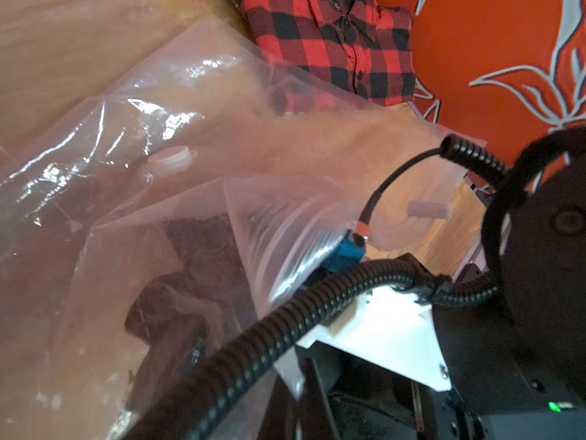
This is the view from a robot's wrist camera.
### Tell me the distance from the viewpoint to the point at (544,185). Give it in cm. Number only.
7.8

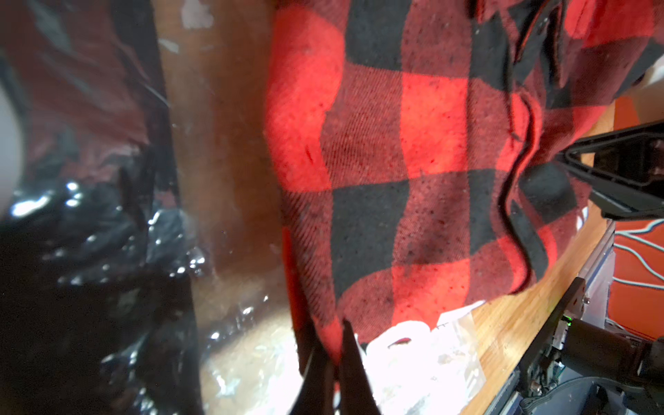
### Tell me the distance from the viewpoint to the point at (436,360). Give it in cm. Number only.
17.2

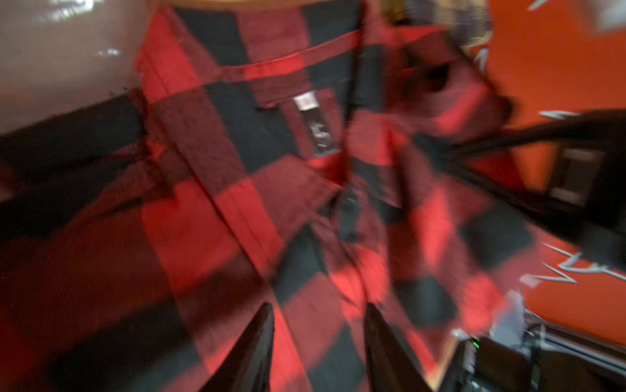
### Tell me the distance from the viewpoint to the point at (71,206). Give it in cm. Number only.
9.0

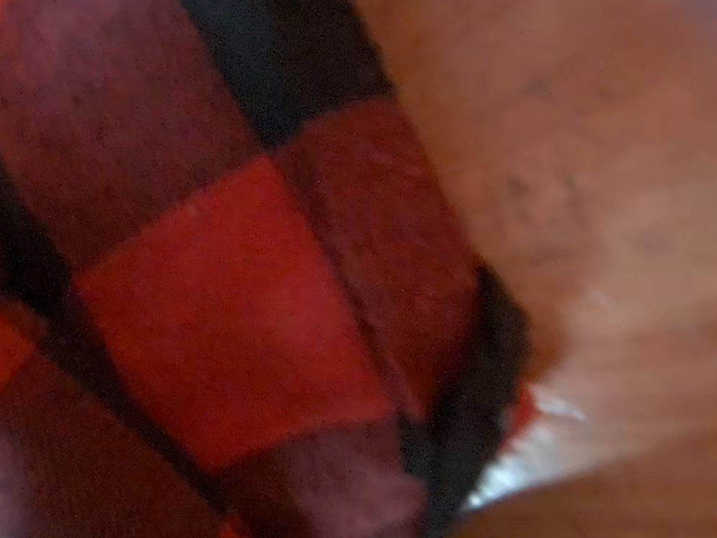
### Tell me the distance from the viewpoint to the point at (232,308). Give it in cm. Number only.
7.8

